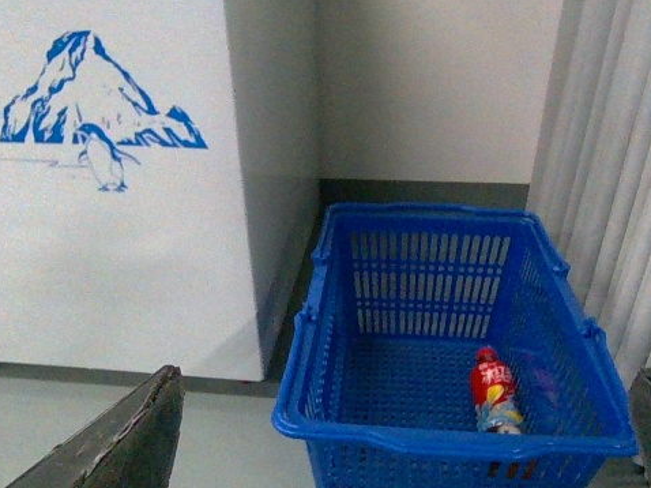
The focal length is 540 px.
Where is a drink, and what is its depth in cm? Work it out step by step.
Position in the image: (495, 391)
Edge pixels: (473, 395), (514, 388)
Span in the image = √((514 - 473)² + (395 - 388)²) = 42 px
Real span ≈ 5.8 cm
Distance from the camera = focal length × real span / span in the image = 540 × 5.8 / 42 = 74.6 cm
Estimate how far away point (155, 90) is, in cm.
54.5
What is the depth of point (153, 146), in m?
0.575
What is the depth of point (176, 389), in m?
0.098
